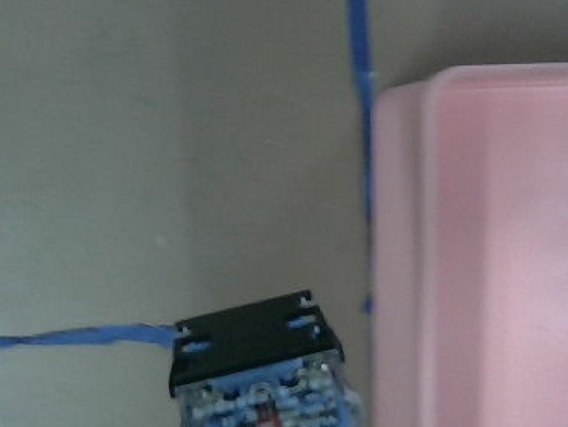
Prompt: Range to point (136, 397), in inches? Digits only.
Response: 14.2

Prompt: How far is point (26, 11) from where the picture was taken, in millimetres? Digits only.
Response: 323

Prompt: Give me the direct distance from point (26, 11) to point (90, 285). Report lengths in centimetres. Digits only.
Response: 13.6

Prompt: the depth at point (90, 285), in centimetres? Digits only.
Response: 34.9

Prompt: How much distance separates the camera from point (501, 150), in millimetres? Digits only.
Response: 362

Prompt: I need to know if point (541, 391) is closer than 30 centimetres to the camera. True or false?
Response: false

